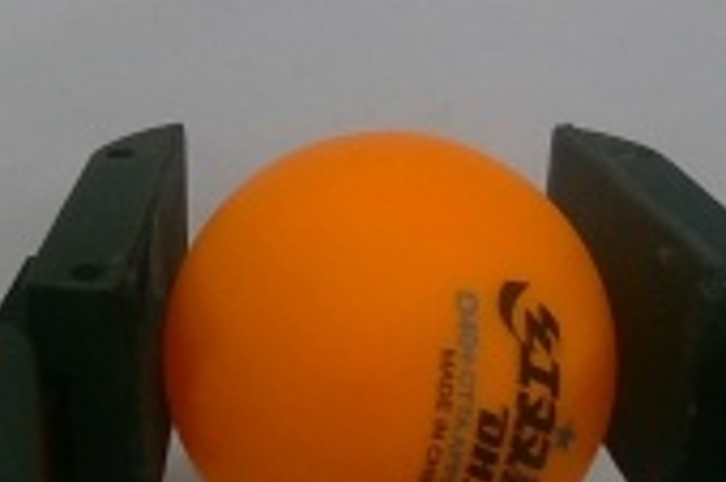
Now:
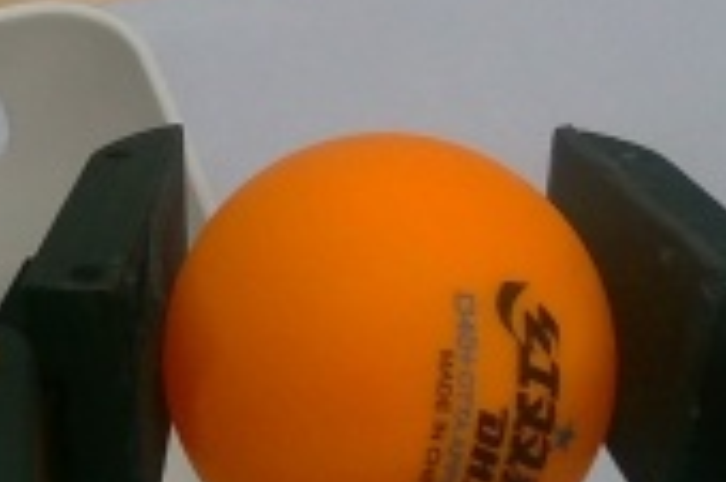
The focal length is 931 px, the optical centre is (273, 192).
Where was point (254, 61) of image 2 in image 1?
out of view
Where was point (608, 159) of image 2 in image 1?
on the gripper
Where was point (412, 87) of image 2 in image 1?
out of view
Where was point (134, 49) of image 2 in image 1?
out of view
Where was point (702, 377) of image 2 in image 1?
on the gripper
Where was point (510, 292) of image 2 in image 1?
on the gripper
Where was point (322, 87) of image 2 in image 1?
out of view
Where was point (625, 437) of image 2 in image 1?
on the gripper
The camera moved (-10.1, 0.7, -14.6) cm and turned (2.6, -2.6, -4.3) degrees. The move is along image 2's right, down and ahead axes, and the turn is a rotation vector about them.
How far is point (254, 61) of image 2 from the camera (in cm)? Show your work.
In image 1: out of view, so can't triangulate
Depth by eye ≈ 31.6 cm
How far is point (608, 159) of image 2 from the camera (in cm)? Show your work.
In image 1: it moves with the camera, so can't triangulate
Depth by eye ≈ 9.6 cm
